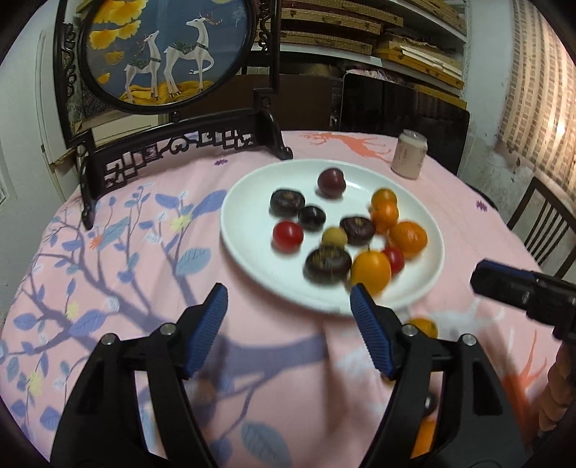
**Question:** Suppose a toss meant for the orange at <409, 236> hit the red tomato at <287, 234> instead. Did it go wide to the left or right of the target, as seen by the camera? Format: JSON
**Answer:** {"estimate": "left"}

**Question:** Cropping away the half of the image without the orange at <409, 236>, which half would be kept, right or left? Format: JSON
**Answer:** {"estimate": "right"}

